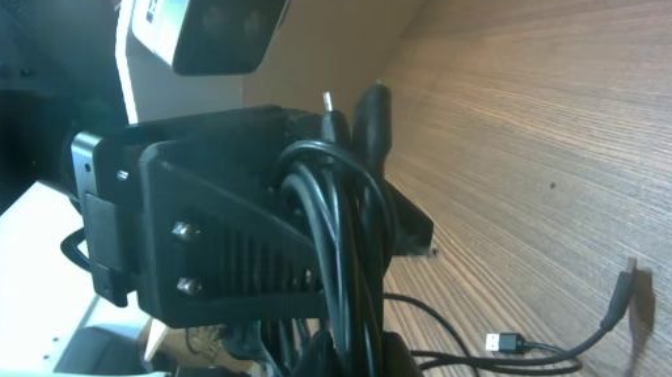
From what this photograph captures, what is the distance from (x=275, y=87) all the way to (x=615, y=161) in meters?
0.627

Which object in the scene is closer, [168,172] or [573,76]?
[168,172]

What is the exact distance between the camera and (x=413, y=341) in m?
0.393

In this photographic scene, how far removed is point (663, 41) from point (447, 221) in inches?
9.30

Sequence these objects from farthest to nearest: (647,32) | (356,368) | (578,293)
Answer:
(647,32) → (578,293) → (356,368)

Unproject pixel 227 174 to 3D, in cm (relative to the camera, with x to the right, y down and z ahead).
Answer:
(-3.3, -0.4, 13.2)

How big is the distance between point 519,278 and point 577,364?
81 millimetres

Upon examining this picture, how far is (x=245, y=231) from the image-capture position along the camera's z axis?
4.99 inches

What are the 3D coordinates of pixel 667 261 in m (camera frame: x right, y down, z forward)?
(0.197, 0.043, 0.237)

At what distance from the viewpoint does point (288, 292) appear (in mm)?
129

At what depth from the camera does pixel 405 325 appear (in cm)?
41.3

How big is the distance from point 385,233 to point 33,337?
9.394 feet

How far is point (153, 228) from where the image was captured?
12.9 cm

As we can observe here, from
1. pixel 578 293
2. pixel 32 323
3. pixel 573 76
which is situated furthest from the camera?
pixel 32 323

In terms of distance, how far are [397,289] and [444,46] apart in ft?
1.284

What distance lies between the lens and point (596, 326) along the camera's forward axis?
0.835 ft

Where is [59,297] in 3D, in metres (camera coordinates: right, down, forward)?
(-1.469, 0.584, 2.325)

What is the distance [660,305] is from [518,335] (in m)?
0.094

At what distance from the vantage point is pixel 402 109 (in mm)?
665

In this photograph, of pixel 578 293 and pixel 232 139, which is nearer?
pixel 232 139

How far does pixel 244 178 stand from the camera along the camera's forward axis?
0.133 m

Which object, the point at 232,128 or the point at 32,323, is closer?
the point at 232,128

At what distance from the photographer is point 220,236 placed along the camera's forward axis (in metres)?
0.129
